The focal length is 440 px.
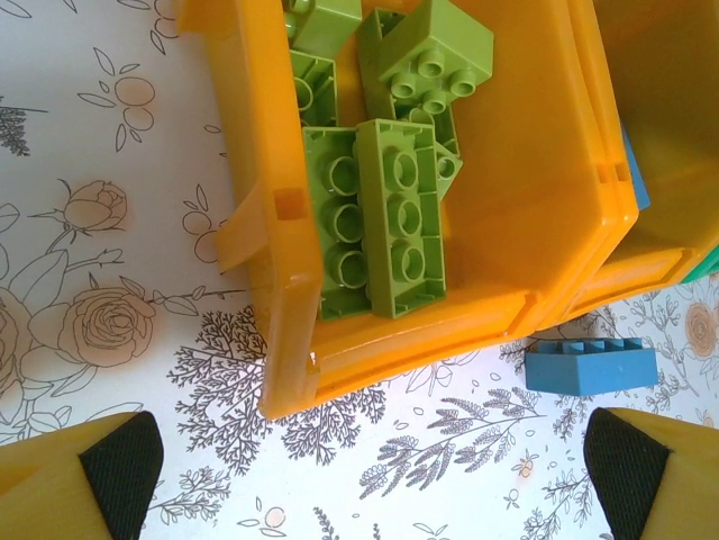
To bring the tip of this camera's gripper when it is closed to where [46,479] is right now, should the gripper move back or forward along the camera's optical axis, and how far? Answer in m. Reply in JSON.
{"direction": "back", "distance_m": 0.029}

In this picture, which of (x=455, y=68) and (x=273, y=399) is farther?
(x=455, y=68)

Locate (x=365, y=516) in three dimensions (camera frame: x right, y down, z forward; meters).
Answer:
(0.001, 0.100, 0.176)

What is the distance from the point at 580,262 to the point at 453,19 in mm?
98

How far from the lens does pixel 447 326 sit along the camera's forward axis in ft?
0.514

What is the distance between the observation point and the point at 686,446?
0.232 ft

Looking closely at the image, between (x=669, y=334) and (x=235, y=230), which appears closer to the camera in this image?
(x=235, y=230)

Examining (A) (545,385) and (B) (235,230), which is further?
(A) (545,385)

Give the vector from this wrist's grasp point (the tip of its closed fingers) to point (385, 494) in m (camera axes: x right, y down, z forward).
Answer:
(0.008, 0.059, 0.088)

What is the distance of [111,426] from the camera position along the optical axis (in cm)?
8.2

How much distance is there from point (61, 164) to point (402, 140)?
0.375ft

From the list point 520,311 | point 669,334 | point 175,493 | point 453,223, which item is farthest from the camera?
point 669,334

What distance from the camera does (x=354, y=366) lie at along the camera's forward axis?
14.3 cm

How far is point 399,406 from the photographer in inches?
7.47

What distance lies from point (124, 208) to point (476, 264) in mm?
143

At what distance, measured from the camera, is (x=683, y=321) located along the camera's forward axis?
30.2 centimetres

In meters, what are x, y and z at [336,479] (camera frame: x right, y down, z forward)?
(-0.011, 0.083, 0.173)

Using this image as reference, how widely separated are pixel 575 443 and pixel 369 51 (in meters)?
0.225

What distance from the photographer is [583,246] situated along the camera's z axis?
0.503ft

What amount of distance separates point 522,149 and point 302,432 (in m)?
0.138

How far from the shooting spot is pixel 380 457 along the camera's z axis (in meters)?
0.182

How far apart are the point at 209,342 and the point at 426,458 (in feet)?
0.351

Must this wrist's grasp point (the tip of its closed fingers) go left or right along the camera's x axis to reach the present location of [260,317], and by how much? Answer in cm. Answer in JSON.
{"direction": "left", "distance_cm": 3.9}

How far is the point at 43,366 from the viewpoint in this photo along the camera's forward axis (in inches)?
5.26

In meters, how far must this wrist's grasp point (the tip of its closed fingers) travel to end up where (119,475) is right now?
0.049

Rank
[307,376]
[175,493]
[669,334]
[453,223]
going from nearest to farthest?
1. [307,376]
2. [175,493]
3. [453,223]
4. [669,334]

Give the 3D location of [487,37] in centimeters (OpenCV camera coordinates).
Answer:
(4.6, -8.7, 16.2)
